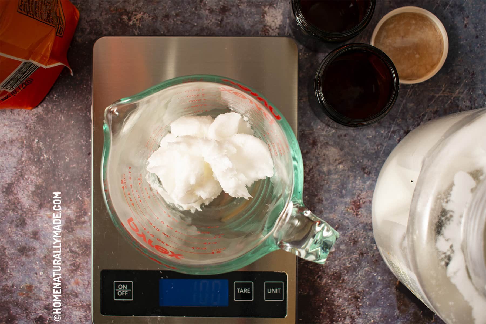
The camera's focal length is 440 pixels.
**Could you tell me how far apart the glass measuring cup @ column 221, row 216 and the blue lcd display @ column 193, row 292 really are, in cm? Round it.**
I'd say 8 centimeters.

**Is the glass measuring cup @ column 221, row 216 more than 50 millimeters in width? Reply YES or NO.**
YES

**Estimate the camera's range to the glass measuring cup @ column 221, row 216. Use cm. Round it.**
Maybe 31 centimeters.

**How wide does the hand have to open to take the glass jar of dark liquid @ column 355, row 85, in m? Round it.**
Around 0.07 meters, I'd say.

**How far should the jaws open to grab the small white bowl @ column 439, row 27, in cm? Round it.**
That'd be about 6 centimeters.

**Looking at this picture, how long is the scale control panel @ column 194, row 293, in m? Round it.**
close to 0.14 meters

